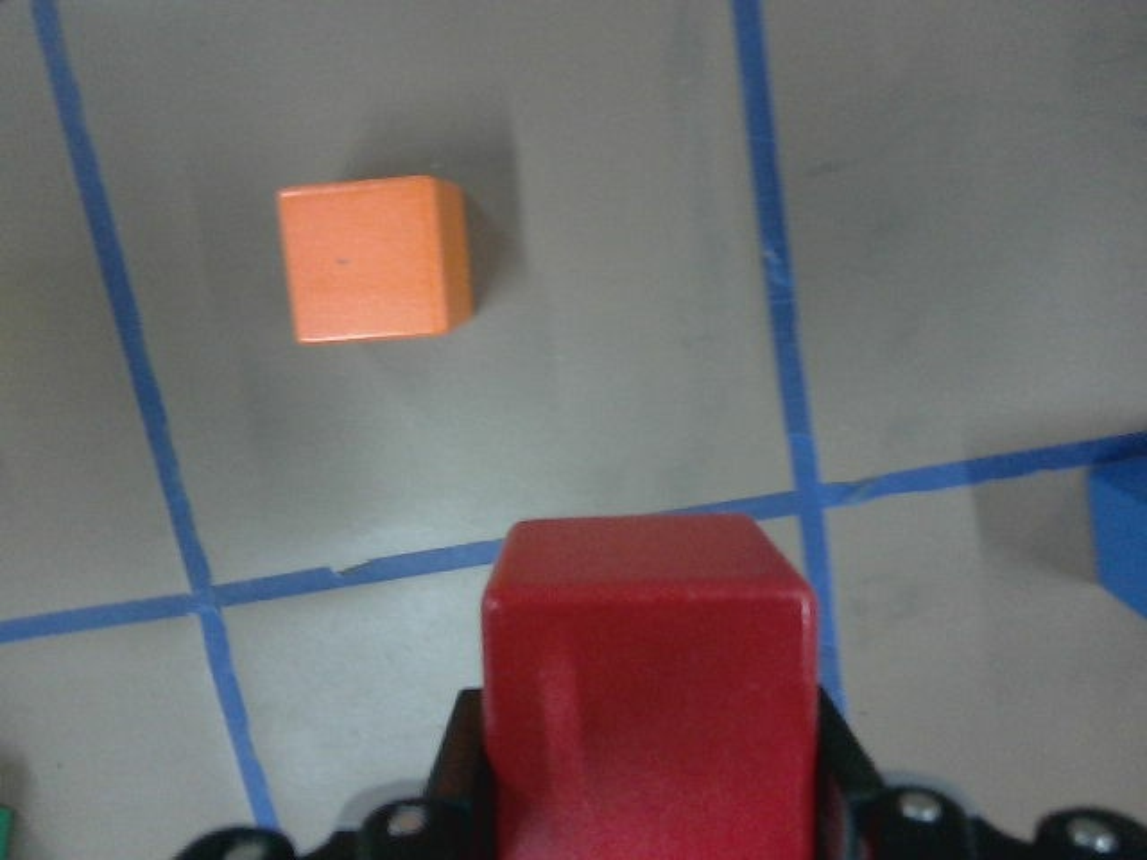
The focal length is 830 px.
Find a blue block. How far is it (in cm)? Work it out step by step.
Location: (1117, 488)
Endpoints: (1118, 463), (1118, 597)
Size in pixels = 597 − 463 = 134 px
True size ≈ 5.0 cm
Distance = focal length × true size / size in pixels = 830 × 5.0 / 134 = 31.0 cm
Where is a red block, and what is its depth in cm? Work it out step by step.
Location: (651, 640)
Endpoints: (484, 688), (816, 688)
Size in pixels = 816 − 484 = 332 px
True size ≈ 5.1 cm
Distance = focal length × true size / size in pixels = 830 × 5.1 / 332 = 12.8 cm
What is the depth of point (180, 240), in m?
0.31
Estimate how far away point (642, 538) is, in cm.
16.3
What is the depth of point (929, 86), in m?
0.29
